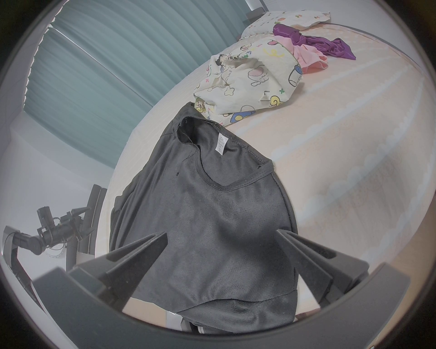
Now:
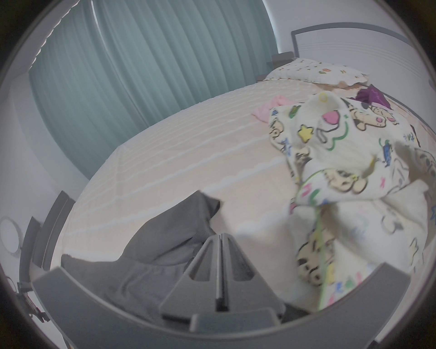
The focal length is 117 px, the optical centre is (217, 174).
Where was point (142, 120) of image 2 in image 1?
[146, 104]
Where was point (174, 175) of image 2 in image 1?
[171, 119]
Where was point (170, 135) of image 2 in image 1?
[169, 104]
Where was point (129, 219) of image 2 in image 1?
[153, 145]
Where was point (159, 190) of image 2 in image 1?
[165, 128]
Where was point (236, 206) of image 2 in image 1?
hidden
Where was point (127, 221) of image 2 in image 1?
[152, 147]
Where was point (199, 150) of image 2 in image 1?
[183, 105]
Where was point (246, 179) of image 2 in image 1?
hidden
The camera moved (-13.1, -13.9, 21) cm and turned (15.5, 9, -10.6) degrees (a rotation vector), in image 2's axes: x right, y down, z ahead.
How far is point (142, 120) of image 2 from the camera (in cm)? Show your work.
In image 1: (146, 104)
Lens distortion: too large to triangulate
Depth: about 114.7 cm
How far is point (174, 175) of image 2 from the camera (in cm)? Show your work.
In image 1: (171, 119)
Lens distortion: too large to triangulate
Depth: about 23.6 cm
